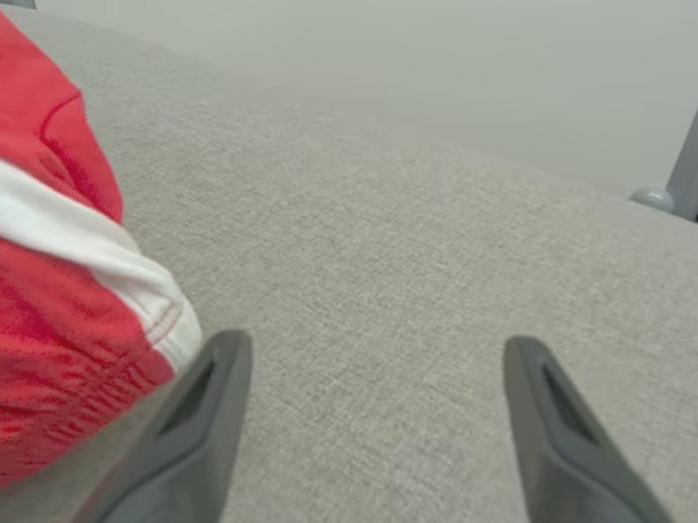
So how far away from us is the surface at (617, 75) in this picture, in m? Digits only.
0.56
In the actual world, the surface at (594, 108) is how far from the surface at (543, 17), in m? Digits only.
0.09
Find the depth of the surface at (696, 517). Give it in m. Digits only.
0.16
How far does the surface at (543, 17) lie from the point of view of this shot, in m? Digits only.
0.57
